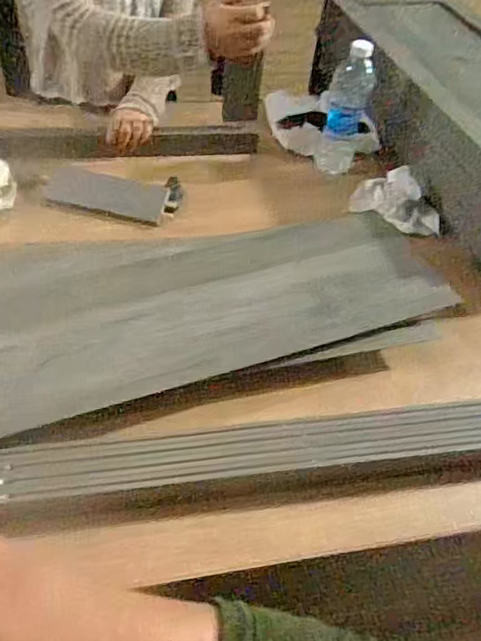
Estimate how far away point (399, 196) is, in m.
0.886
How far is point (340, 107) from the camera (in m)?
0.921
